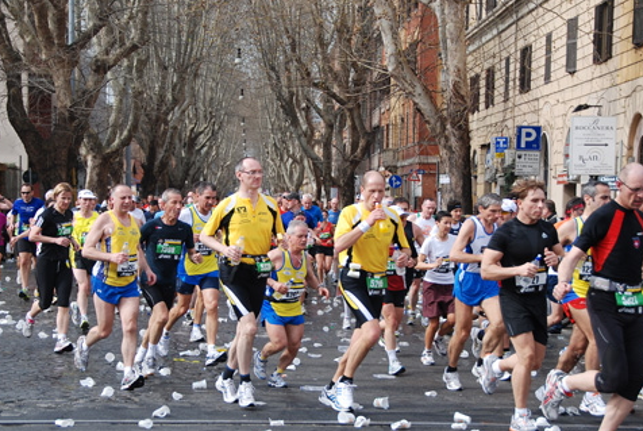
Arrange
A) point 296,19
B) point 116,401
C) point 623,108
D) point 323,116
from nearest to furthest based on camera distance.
point 116,401
point 623,108
point 296,19
point 323,116

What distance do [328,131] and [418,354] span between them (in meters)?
27.0

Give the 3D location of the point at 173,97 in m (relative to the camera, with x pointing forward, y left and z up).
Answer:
(35.80, 5.43, 4.31)

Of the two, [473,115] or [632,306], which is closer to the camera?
[632,306]

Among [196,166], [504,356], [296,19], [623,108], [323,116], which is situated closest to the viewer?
[504,356]

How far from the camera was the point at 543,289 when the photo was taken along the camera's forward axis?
7.25 meters

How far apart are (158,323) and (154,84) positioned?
2910 cm

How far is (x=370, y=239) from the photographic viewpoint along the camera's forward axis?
26.7 ft

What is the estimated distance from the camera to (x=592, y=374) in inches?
258

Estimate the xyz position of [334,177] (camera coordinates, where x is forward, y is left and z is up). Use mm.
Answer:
(38407, -508, 1493)

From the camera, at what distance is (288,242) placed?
8289 millimetres

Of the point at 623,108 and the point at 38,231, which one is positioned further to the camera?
the point at 623,108

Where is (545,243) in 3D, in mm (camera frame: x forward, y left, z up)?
(7282, -1681, -213)

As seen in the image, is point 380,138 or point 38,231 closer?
point 38,231

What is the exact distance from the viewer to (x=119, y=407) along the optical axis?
786 cm

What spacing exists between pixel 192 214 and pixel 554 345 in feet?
15.9

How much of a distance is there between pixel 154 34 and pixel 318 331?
23686 mm

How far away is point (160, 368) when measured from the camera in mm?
9965

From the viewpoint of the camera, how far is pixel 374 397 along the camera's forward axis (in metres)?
8.44

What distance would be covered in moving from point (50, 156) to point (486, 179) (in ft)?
53.6

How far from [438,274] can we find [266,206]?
123 inches

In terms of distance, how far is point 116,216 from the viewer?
899 cm

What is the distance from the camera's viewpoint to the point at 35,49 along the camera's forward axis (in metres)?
22.4
